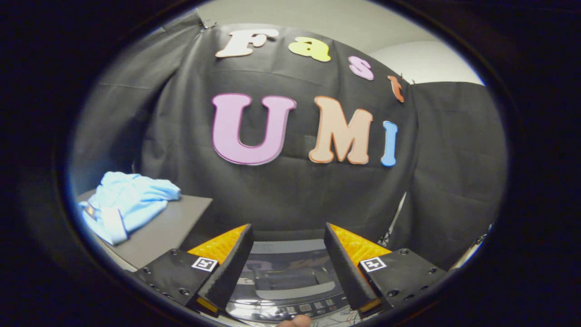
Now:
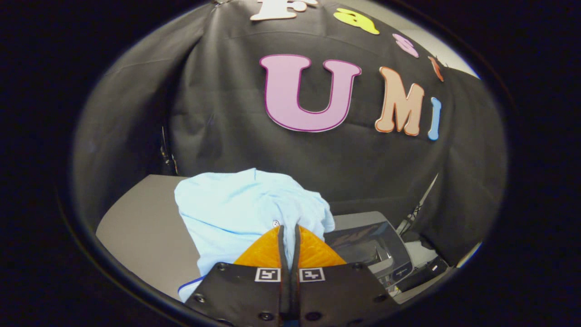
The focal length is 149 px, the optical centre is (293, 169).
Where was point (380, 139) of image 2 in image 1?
[321, 169]
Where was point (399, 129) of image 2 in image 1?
[341, 158]
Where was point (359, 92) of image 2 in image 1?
[295, 125]
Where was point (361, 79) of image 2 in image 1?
[296, 112]
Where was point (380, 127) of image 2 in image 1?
[316, 158]
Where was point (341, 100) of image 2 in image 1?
[275, 135]
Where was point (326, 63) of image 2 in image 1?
[264, 100]
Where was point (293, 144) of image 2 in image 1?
[234, 175]
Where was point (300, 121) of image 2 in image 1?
[240, 155]
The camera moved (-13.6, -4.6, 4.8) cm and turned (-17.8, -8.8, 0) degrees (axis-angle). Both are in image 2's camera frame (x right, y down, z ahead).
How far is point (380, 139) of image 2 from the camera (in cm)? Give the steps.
Same point in image 1: (321, 169)
Lens distortion: too large to triangulate
Estimated depth ≈ 48.3 cm
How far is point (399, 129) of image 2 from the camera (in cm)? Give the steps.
Same point in image 1: (341, 158)
Lens distortion: too large to triangulate
Estimated depth ≈ 46.5 cm
